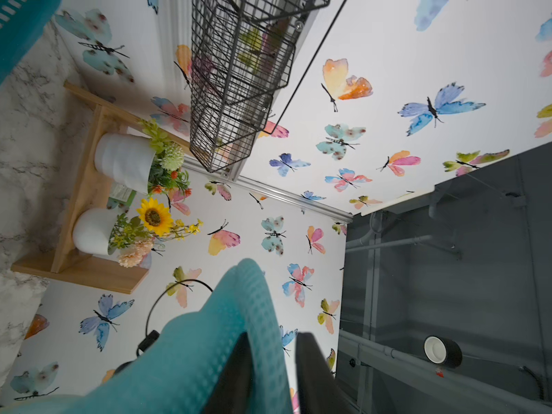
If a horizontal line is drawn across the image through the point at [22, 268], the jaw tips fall below it.
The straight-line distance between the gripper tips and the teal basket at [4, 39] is 37.1 centimeters.
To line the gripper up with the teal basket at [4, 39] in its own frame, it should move 27.2 centimeters left and 12.7 centimeters up.
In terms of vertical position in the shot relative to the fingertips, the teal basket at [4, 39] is further up.
